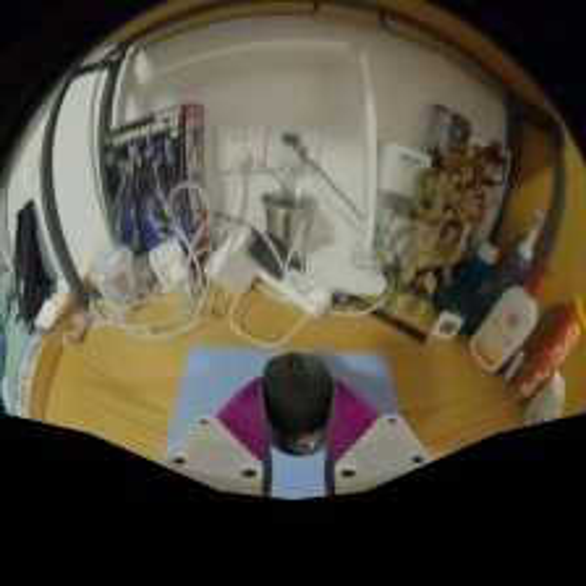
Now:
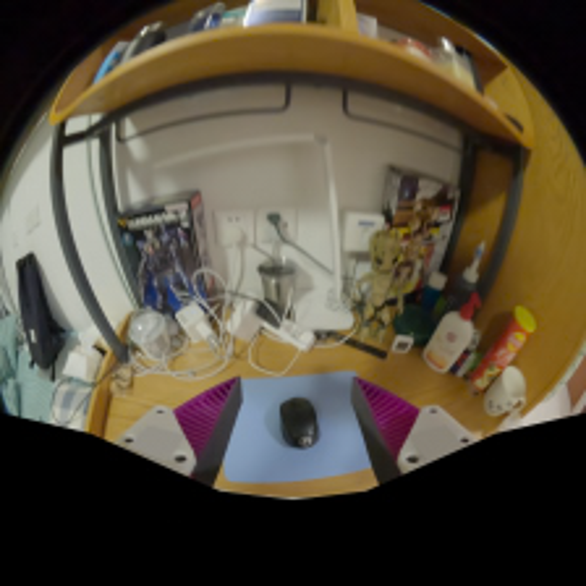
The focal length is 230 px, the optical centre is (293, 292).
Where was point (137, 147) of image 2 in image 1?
[143, 71]
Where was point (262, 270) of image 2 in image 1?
[268, 199]
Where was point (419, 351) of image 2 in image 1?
[466, 339]
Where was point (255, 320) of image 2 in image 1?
[247, 263]
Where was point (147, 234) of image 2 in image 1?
[131, 150]
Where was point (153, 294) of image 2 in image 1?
[129, 228]
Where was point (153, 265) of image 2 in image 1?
[132, 189]
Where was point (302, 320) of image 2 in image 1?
[315, 274]
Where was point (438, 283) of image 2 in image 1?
[489, 256]
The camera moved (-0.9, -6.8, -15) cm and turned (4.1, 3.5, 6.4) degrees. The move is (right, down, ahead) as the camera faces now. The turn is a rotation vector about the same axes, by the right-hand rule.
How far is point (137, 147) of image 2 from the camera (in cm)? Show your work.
Same point in image 1: (143, 71)
Lens distortion: too large to triangulate
Estimated depth ~ 33.9 cm
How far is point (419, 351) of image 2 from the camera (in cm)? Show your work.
Same point in image 1: (466, 339)
Lens distortion: too large to triangulate
Estimated depth ~ 47.7 cm
